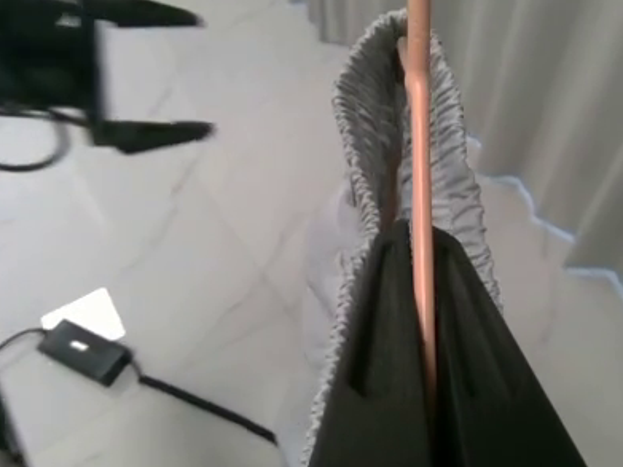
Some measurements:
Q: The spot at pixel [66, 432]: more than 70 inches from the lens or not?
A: Nope
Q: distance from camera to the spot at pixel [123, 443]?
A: 1.187 meters or so.
